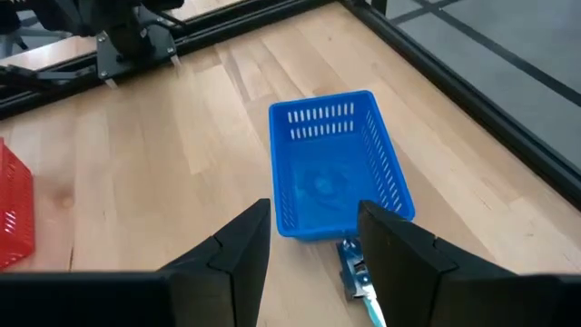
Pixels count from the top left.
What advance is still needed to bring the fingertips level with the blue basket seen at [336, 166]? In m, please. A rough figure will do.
Looks like 0.22 m.
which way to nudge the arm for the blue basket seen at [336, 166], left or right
Easy: right.
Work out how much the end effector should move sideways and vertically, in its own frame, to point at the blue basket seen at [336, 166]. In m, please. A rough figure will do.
It's 0.04 m to the right and 0.07 m down in the gripper's frame.
